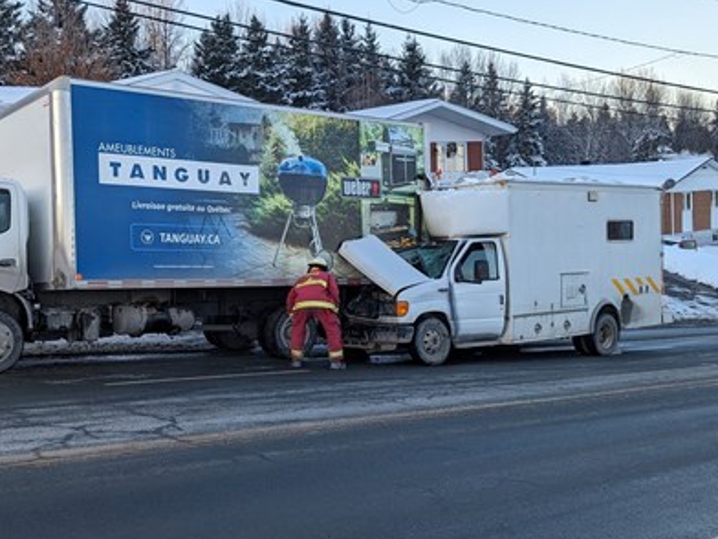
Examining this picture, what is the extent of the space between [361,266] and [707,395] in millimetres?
5154

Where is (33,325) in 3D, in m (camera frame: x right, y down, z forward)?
(-4.23, 0.73, 11.36)

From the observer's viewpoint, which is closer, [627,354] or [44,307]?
[44,307]

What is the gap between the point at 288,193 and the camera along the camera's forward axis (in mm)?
13139

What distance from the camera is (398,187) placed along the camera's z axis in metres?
14.7

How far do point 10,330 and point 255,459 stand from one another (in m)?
5.77

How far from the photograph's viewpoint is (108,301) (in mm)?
11924

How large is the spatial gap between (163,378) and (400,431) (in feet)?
12.8

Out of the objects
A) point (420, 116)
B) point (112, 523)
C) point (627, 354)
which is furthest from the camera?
point (420, 116)

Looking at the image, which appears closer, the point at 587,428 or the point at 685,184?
the point at 587,428

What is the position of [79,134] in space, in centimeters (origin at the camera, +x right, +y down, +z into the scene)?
(-347, -167, 1091)

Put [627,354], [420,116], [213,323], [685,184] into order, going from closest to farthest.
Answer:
[213,323], [627,354], [420,116], [685,184]

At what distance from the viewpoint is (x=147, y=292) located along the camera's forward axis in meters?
12.2

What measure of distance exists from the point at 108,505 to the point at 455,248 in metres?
9.25

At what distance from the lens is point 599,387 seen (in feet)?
35.9

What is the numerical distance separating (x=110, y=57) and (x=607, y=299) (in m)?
37.0

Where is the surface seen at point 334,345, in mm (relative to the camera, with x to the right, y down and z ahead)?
(-345, 1052, 12265)

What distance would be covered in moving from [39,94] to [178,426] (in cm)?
566

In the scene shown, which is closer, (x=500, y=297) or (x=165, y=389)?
(x=165, y=389)

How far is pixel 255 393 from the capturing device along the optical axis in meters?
9.56

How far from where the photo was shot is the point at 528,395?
10.2 meters

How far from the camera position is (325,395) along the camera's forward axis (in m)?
9.64

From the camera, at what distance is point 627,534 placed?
5.21 metres
